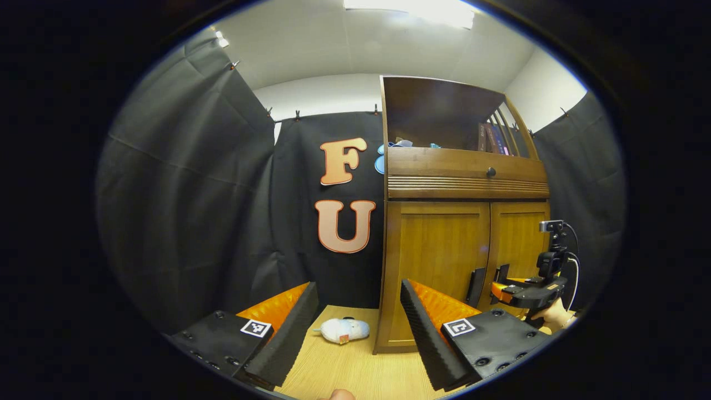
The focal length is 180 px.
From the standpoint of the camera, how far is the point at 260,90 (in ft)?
7.39

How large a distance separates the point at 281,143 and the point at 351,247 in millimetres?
882

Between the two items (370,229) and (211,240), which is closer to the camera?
(211,240)

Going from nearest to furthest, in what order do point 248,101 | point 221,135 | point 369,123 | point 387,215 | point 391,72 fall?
point 387,215
point 221,135
point 248,101
point 369,123
point 391,72

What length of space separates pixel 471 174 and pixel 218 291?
3.247 ft

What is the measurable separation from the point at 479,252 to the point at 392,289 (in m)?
0.25

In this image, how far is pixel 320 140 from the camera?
1068 mm

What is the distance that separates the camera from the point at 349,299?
0.90m

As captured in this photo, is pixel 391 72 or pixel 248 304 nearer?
pixel 248 304

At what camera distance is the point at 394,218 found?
41.0 cm

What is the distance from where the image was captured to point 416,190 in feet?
1.31

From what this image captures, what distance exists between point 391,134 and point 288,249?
2.972 ft

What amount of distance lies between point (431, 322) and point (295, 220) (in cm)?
99.7

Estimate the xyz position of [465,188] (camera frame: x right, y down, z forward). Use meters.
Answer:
(0.275, -0.039, 0.383)

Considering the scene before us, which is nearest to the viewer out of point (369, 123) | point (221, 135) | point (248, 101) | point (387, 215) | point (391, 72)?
point (387, 215)

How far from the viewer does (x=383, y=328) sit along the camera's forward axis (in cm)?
36.8

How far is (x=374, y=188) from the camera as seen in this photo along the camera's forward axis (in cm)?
93.7

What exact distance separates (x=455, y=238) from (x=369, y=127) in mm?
941

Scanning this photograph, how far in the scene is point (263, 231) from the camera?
0.82m

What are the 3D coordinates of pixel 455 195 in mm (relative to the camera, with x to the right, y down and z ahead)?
(244, -19, 383)

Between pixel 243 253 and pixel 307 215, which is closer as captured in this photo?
pixel 243 253

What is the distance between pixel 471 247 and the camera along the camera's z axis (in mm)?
374

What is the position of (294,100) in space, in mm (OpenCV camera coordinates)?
(-890, -1704, 2106)
